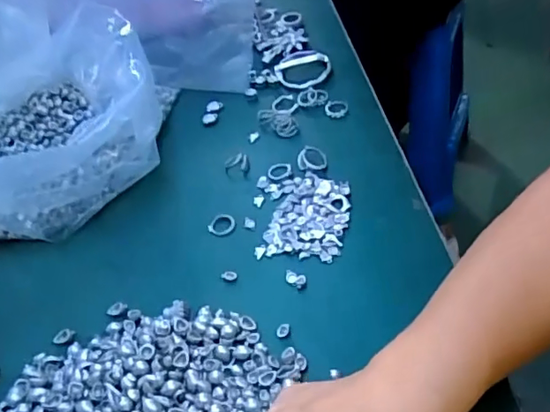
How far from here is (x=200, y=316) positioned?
39.4cm

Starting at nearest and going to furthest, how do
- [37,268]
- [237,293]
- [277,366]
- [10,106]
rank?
[277,366] → [237,293] → [37,268] → [10,106]

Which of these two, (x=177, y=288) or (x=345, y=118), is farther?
(x=345, y=118)

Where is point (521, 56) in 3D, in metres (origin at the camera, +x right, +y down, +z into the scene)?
(0.736, -0.444, 1.608)

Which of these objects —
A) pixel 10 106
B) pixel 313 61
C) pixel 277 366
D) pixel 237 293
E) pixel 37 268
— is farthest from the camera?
pixel 313 61

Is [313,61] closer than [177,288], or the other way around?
[177,288]

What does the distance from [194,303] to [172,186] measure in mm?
133

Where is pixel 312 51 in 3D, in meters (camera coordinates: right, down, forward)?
(0.042, -0.167, 0.601)

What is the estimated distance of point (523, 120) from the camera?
1403 mm

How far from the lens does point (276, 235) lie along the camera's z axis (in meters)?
0.44

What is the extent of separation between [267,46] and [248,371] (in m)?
0.39

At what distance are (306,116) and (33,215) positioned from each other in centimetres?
25.8

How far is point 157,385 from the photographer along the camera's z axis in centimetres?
34.9

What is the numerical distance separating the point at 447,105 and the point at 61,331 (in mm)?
1086

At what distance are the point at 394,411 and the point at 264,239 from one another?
0.701ft

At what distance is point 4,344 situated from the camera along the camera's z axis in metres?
0.41

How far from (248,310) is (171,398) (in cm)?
8.1

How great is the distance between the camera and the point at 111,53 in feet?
1.64

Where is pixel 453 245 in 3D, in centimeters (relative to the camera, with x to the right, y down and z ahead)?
(38.7, 8.6, 115.9)

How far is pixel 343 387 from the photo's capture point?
0.899 ft

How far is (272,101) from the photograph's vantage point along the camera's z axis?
1.857 ft

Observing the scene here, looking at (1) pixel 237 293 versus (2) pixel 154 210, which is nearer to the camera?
(1) pixel 237 293

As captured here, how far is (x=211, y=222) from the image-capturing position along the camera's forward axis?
1.520ft
